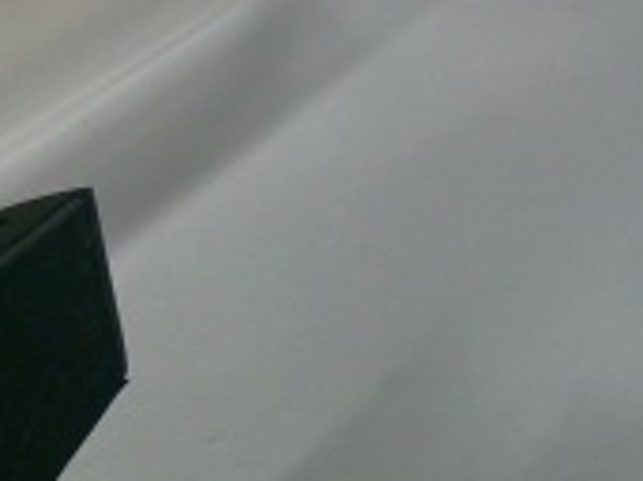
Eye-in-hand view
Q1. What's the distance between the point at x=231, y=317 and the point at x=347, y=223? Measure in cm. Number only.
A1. 2.8

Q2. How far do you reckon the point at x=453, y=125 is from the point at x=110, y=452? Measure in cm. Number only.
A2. 8.7

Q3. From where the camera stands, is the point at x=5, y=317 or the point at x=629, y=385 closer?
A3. point at x=5, y=317

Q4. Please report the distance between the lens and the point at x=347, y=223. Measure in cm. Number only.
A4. 15.7

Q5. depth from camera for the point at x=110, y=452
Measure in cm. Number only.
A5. 14.1

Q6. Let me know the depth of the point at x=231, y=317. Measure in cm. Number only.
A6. 15.1

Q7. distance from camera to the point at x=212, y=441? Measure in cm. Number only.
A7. 13.9

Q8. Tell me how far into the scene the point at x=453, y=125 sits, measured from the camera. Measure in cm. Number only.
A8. 16.5

